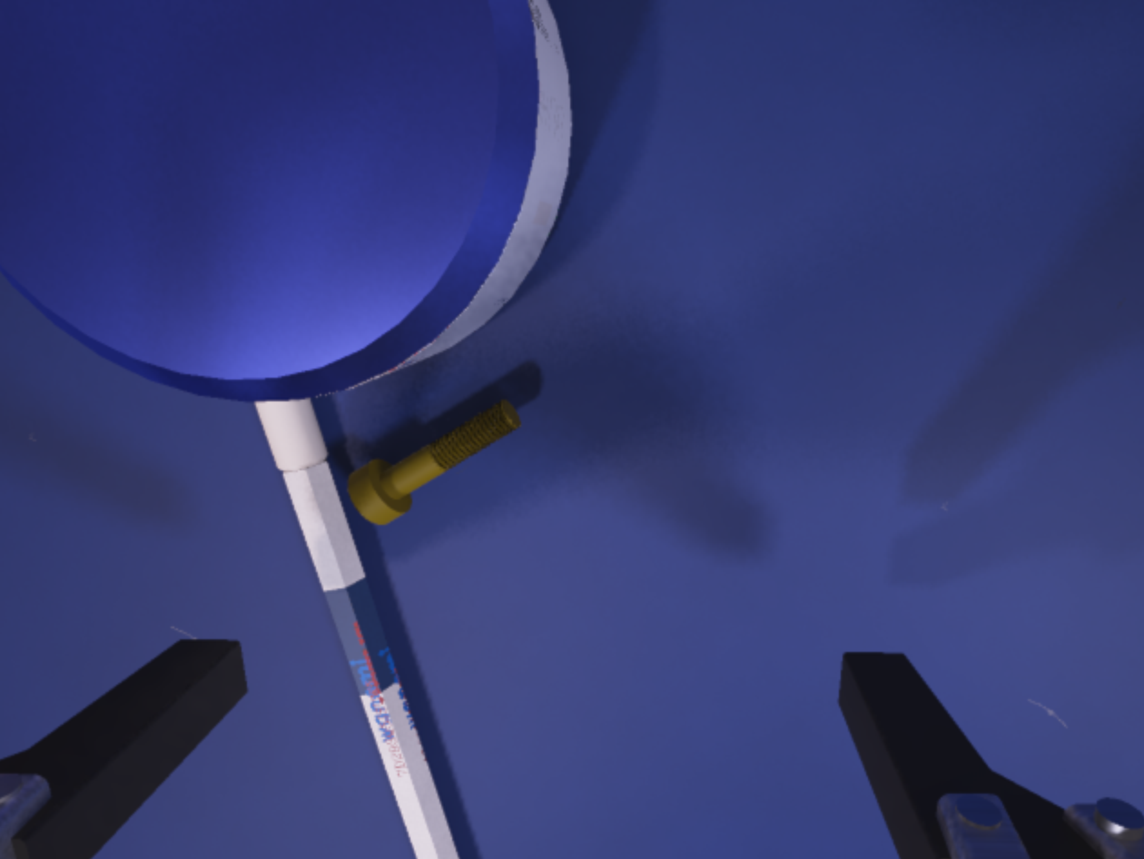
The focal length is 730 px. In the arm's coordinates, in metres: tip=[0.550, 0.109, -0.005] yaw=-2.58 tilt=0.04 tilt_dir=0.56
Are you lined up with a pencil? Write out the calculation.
Pencil: at (369, 660)
Where the gripper would land: (572, 588)
Gap right in the image ≈ -0.039 m
Gap up in the image ≈ -0.013 m
Image right, in the arm's axes = (cos(yaw), sin(yaw)) = (cos(-2.58), sin(-2.58)) = (-0.846, -0.533)
Image up, in the arm's axes = (-sin(yaw), cos(yaw)) = (0.533, -0.846)
Move = gap right · image right + gap up · image up = -0.039 · (-0.846, -0.533) + (-0.013) · (0.533, -0.846) = (0.026, 0.032) m
New position = tip + move = (0.550, 0.109) + (0.026, 0.032) = (0.576, 0.141) m
Length of the move = √(0.026² + 0.032²) = 0.041 m
Lined up (within 0.02 m)? 0.041 ≥ 0.02, so no
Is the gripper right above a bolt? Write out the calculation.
Bolt: at (393, 485)
Where the gripper would land: (572, 588)
Gap right in the image ≈ -0.031 m
Gap up in the image ≈ 0.023 m
Image right, in the arm's axes = (cos(yaw), sin(yaw)) = (cos(-2.58), sin(-2.58)) = (-0.846, -0.533)
Image up, in the arm's axes = (-sin(yaw), cos(yaw)) = (0.533, -0.846)
Move = gap right · image right + gap up · image up = -0.031 · (-0.846, -0.533) + 0.023 · (0.533, -0.846) = (0.038, -0.003) m
New position = tip + move = (0.550, 0.109) + (0.038, -0.003) = (0.588, 0.106) m
Length of the move = √(0.038² + (-0.003)²) = 0.038 m
Lined up (within 0.02 m)? 0.038 ≥ 0.02, so no
